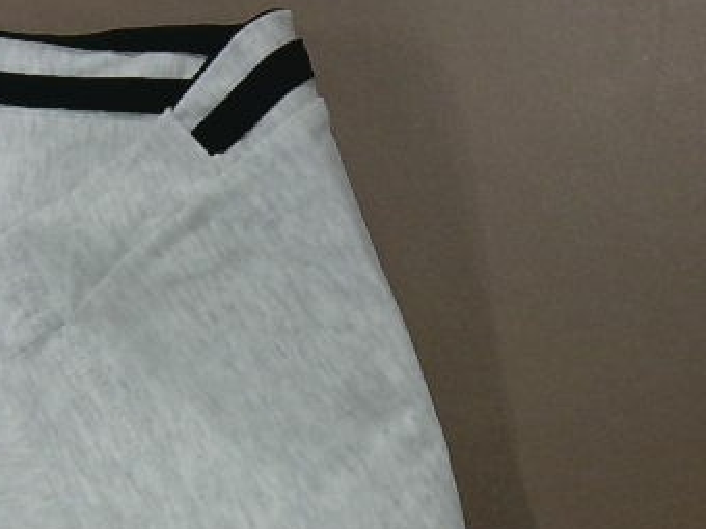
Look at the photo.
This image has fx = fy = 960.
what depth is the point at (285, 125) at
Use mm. About 265 mm.
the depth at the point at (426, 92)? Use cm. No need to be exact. About 29 cm.
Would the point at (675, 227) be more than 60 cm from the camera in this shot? No.
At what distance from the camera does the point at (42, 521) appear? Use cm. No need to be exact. About 29 cm.
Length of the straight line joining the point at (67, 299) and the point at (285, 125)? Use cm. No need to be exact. About 9 cm.
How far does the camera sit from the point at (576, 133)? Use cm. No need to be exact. About 27 cm.
